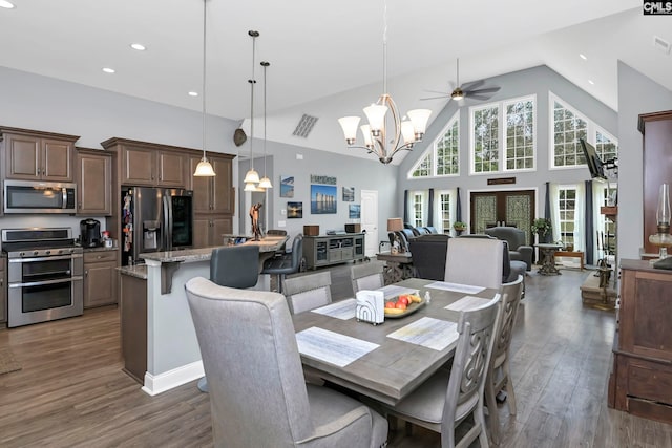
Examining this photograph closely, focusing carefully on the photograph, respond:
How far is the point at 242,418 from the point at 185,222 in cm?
474

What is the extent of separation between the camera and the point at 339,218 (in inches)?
377

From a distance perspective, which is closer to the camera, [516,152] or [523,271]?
[523,271]

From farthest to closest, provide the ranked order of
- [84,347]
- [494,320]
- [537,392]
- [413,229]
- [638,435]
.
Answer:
[413,229] > [84,347] > [537,392] > [638,435] > [494,320]

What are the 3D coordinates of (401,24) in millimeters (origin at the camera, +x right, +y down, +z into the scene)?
(625, -1900, 3402)

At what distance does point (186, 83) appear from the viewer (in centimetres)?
493

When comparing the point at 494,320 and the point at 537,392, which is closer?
the point at 494,320

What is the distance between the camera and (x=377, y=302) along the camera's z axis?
196cm

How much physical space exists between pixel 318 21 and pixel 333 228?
6.40 metres

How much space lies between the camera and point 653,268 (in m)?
2.37

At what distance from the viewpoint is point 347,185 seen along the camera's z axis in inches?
388

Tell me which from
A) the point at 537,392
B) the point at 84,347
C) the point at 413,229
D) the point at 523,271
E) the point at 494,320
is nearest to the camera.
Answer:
the point at 494,320

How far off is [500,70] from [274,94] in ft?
22.8

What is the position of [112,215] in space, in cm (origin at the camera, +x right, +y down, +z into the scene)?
(-320, -12, 512)

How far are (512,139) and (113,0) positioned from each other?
964 centimetres

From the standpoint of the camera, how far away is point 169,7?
3094 mm

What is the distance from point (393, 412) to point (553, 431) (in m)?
1.24

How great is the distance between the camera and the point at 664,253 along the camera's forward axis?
104 inches

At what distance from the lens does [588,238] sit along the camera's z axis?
339 inches

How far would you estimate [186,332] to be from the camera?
2.93m

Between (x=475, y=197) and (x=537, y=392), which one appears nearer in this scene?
(x=537, y=392)

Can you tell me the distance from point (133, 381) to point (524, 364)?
3.31 m

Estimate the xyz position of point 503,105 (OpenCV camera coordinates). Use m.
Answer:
(4.67, -3.31, 9.96)
